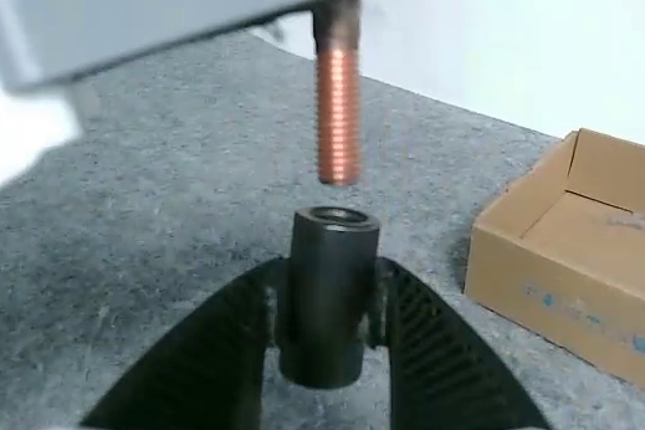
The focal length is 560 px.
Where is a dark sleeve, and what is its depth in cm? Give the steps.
Position in the image: (327, 254)
Edges: (328, 206), (328, 389)
Apparent size = 389 − 206 = 183 px
Actual size ≈ 4.0 cm
Distance from the camera = focal length × actual size / apparent size = 560 × 4.0 / 183 = 12.2 cm
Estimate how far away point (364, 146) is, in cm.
46.0
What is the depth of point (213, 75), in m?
0.596
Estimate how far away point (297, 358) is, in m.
0.124
